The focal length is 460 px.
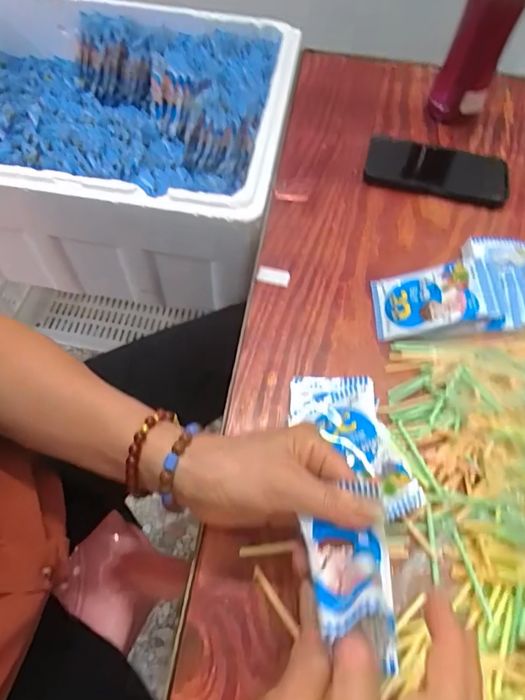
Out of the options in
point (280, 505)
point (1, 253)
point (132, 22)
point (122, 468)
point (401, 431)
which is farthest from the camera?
point (132, 22)

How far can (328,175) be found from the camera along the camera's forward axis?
0.557m

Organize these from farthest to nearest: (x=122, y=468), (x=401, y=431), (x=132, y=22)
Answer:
(x=132, y=22), (x=401, y=431), (x=122, y=468)

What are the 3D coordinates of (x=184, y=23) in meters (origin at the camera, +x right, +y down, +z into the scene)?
(-0.125, -0.519, 0.689)

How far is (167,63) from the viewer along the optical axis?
657mm

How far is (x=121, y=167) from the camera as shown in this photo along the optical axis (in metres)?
0.676

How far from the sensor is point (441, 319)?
0.423 metres

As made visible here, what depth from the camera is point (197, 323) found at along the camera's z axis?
607 mm

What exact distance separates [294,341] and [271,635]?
0.756 feet

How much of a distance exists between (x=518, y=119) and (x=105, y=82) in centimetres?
64.2

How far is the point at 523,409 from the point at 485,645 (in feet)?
0.532

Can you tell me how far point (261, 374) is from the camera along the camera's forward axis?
42.8 cm

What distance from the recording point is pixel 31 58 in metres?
0.770

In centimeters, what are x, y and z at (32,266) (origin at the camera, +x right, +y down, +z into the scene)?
(-33.1, -12.1, 64.8)

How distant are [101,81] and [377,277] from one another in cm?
59.8

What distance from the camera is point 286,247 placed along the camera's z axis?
494mm

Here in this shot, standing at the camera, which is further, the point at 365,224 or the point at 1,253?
the point at 1,253

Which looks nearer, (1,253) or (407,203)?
(407,203)

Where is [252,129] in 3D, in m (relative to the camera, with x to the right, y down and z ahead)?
(-0.013, -0.303, 0.607)

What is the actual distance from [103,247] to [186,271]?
11.2 cm

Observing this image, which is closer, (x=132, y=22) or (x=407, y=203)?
(x=407, y=203)

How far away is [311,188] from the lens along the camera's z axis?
21.65 inches

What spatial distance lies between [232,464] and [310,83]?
22.70 inches
